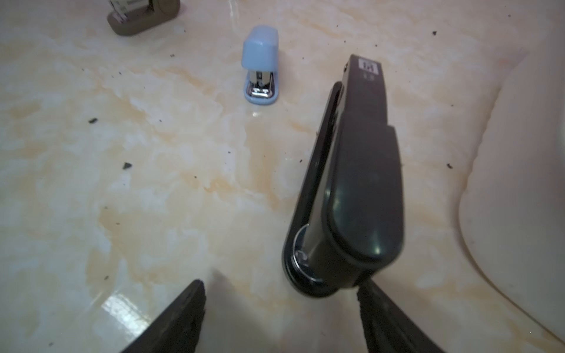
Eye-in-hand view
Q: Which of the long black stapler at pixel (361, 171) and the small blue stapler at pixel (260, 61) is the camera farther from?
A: the small blue stapler
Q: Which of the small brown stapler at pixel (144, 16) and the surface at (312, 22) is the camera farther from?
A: the surface at (312, 22)
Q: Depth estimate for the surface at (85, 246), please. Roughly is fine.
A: 11 cm
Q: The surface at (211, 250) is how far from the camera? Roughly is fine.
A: 11 cm
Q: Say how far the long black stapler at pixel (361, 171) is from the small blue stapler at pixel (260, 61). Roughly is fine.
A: 10 cm
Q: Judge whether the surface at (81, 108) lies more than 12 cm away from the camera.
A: yep
